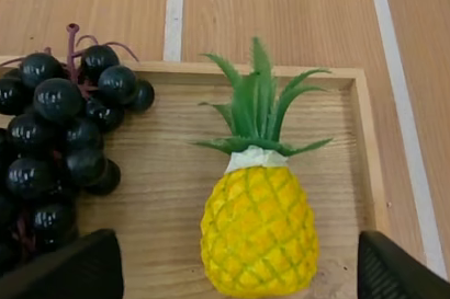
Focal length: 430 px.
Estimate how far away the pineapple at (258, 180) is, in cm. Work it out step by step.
Real size ≈ 11.3 cm
Endpoints: (246, 298), (270, 65)
Size in pixels = √((270 − 246)² + (298 − 65)²) = 234 px
Depth = focal length × real size / size in pixels = 430 × 11.3 / 234 = 20.8 cm
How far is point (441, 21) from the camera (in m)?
0.347
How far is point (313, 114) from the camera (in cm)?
28.4
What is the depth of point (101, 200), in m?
0.241
